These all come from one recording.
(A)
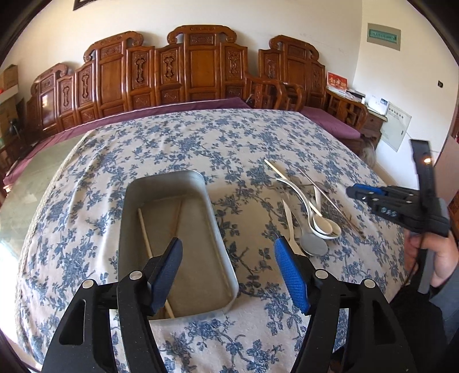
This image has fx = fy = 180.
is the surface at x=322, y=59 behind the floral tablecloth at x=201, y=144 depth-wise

yes

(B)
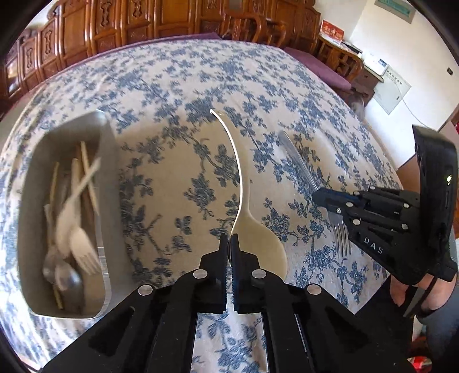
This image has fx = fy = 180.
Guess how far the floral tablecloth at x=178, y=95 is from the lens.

25.0 cm

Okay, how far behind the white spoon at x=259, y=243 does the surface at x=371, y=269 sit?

3.0 cm

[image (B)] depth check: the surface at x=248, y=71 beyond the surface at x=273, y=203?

yes

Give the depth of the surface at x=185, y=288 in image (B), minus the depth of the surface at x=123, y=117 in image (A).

-87.8 cm

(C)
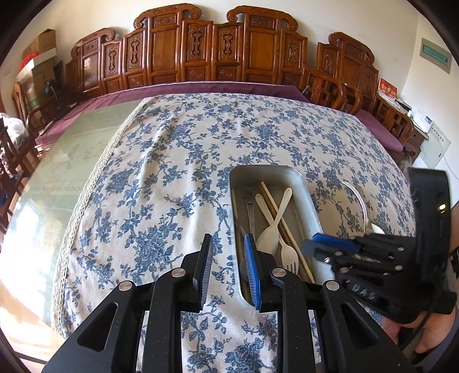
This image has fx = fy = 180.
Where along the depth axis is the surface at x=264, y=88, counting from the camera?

100.1 cm

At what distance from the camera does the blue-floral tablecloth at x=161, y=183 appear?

31.5 cm

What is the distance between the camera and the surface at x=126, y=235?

24.5 cm

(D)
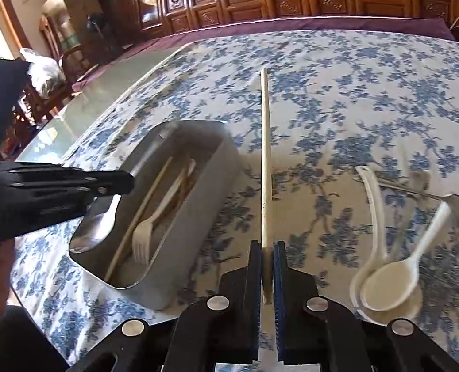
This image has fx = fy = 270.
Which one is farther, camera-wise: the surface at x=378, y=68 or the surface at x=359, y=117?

the surface at x=378, y=68

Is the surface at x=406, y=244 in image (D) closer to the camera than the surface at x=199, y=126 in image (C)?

yes

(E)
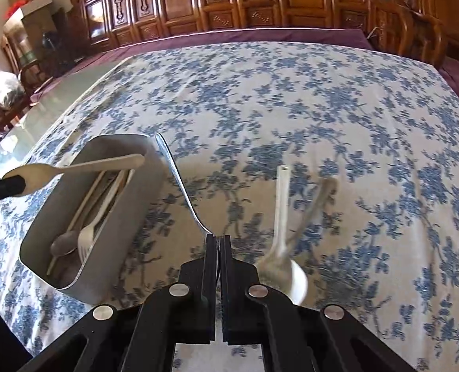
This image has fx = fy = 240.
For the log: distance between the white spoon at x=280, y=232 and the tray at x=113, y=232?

16.6 cm

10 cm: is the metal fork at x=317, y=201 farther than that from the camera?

yes

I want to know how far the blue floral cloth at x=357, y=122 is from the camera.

31.8 cm

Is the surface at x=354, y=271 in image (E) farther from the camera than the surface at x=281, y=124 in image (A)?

no

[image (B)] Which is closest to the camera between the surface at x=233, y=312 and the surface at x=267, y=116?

the surface at x=233, y=312

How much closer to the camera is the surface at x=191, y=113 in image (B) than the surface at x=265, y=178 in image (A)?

12.5 cm

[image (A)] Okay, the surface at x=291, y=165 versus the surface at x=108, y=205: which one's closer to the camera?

the surface at x=108, y=205

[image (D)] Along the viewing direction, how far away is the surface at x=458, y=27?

61.6 cm

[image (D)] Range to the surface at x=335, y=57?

45.4 cm

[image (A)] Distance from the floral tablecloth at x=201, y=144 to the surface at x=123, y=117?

89.4 cm

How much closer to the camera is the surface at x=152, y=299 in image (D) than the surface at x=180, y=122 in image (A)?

34.5 cm

